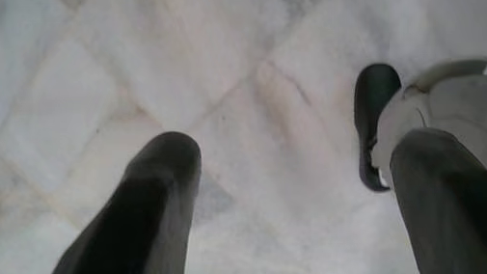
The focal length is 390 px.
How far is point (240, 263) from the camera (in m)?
0.654
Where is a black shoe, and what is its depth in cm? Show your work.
Position in the image: (378, 82)
Opposite edges: (366, 185), (380, 64)
Span in the image = √((380 − 366)² + (185 − 64)²) = 122 px
True span ≈ 18.5 cm
Depth = focal length × true span / span in the image = 390 × 18.5 / 122 = 59.1 cm
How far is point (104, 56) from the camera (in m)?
0.624
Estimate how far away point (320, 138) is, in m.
0.604
